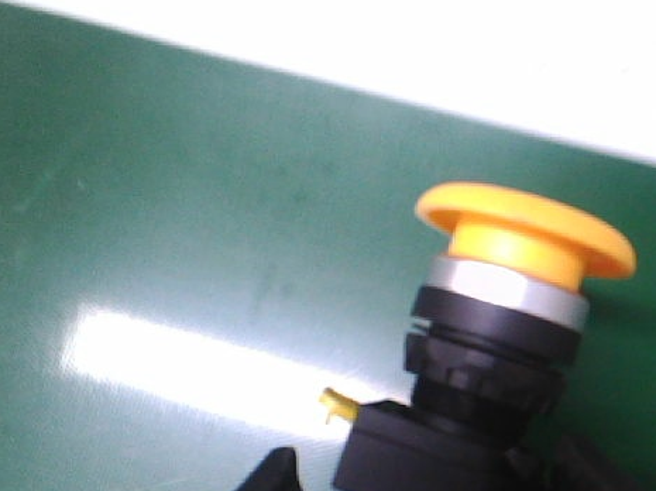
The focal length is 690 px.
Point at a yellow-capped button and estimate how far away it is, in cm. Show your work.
Pixel: (546, 239)
Endpoints: (418, 203), (635, 266)
Size in the image = √((635 − 418)² + (266 − 203)²) = 226 px
Actual size ≈ 3.9 cm
Distance = focal length × actual size ÷ size in the image = 690 × 3.9 ÷ 226 = 11.9 cm
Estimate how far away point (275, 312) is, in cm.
16.5
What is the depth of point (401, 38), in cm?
25.3
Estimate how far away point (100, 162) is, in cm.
17.3
